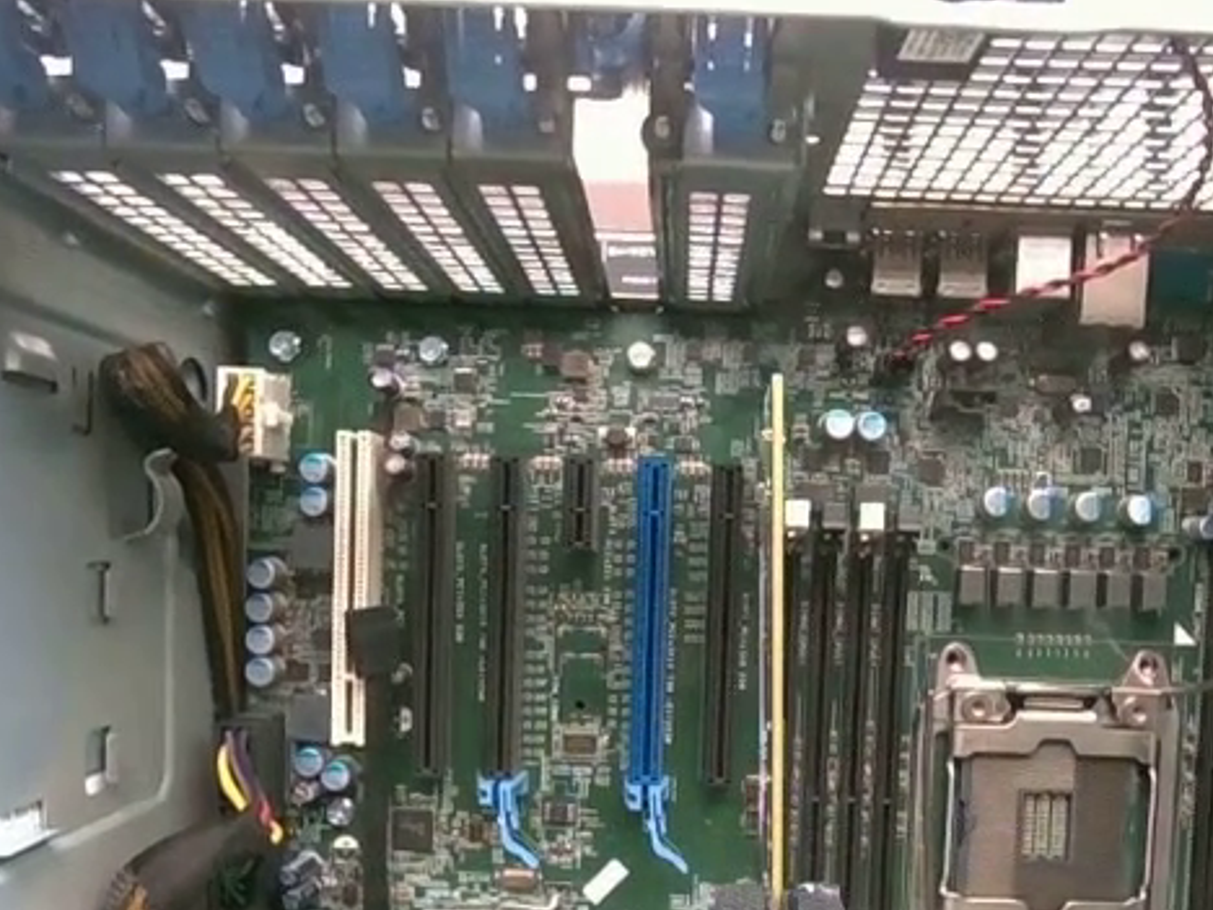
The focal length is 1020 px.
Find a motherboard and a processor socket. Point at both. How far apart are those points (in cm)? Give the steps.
Motherboard: at (649, 613), depth ≈ 28.4 cm
Processor socket: at (1043, 781), depth ≈ 29.3 cm
Gap in the image plane ≈ 12.3 cm
Depth gap = 29.3 - 28.4 = 0.9 cm
Straight-line distance = √(gap in the image plane² + depth gap²) = √(12.3² + 0.9²) = 12.3 cm
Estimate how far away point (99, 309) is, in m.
0.227
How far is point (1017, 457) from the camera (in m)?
0.292
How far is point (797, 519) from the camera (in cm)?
27.3
